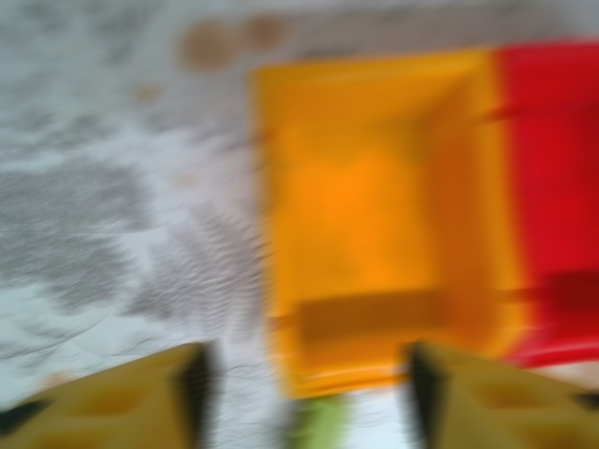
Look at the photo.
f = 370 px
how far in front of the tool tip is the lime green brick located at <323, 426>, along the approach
7.6 cm
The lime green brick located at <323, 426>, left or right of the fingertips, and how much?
right by 1.1 cm
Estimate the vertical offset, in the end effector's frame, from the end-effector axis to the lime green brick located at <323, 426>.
down by 13.5 cm
